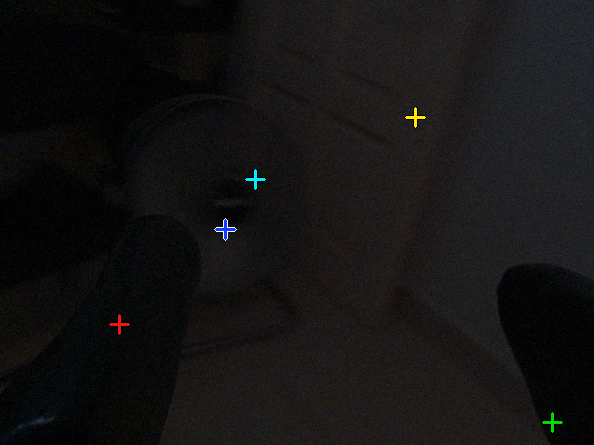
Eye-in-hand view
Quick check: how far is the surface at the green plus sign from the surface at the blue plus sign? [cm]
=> ~97.8 cm
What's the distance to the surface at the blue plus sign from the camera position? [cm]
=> ~104.2 cm
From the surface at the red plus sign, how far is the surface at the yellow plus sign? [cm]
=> ~103.8 cm
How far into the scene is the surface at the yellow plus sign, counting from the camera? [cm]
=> ~104.0 cm
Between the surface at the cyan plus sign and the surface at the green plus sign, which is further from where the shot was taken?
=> The surface at the cyan plus sign
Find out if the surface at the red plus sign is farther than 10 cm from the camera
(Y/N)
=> N
